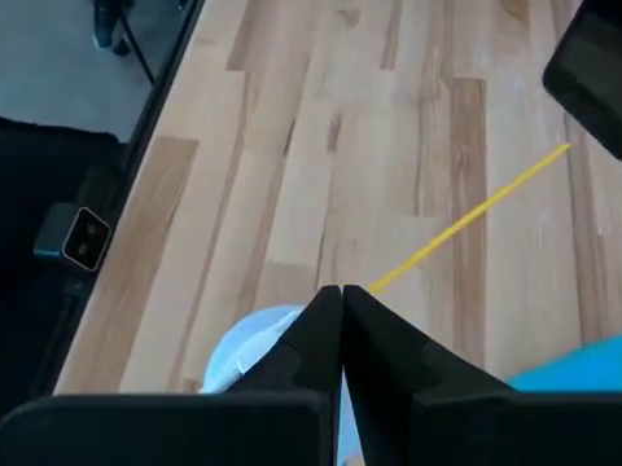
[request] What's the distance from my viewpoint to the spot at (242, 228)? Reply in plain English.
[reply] Approximately 362 mm.
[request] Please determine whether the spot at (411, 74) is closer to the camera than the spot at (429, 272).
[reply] no
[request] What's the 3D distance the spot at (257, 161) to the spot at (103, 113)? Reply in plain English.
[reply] Best guess: 1203 mm.
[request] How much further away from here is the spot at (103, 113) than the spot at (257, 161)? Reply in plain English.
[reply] Roughly 973 mm.
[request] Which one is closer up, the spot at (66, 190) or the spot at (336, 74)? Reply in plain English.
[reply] Going with the spot at (336, 74).
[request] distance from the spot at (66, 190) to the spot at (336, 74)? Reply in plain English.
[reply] About 363 mm apart.
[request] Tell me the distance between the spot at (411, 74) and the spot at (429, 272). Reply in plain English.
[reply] Around 205 mm, point to point.
